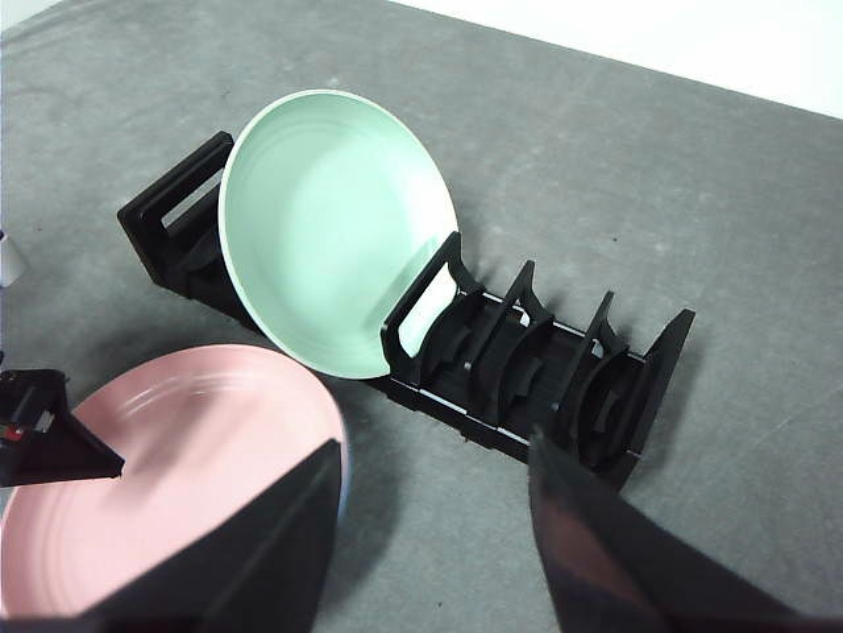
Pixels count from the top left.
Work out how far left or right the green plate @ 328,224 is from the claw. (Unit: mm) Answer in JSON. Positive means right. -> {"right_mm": -75}
